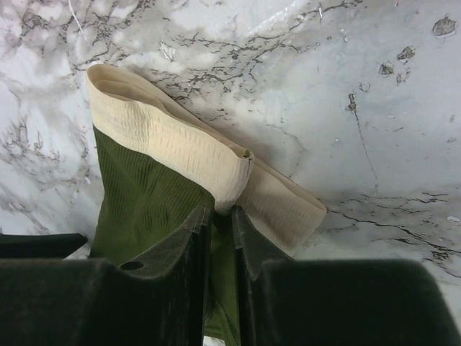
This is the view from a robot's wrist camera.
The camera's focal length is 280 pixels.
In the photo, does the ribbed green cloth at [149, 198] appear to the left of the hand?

yes

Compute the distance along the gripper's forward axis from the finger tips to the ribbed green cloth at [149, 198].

3.5 cm

